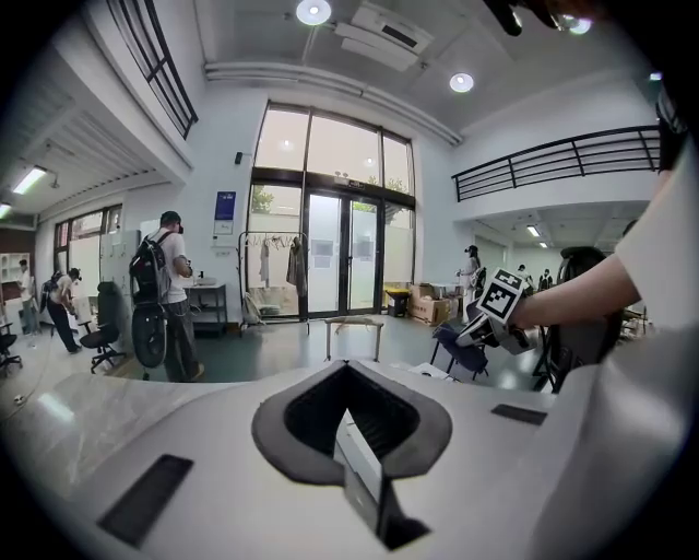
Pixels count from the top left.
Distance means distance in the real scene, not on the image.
Euclidean the spot at pixel (378, 307)–the spot at pixel (318, 349): 6 feet
depth of the spot at pixel (228, 149): 6 feet
closer to camera (the spot at pixel (415, 275) vs the spot at pixel (318, 349)): the spot at pixel (318, 349)
distance from camera to the spot at pixel (398, 284): 12 feet
the spot at pixel (342, 170) vs the spot at pixel (398, 152) nearer camera: the spot at pixel (342, 170)
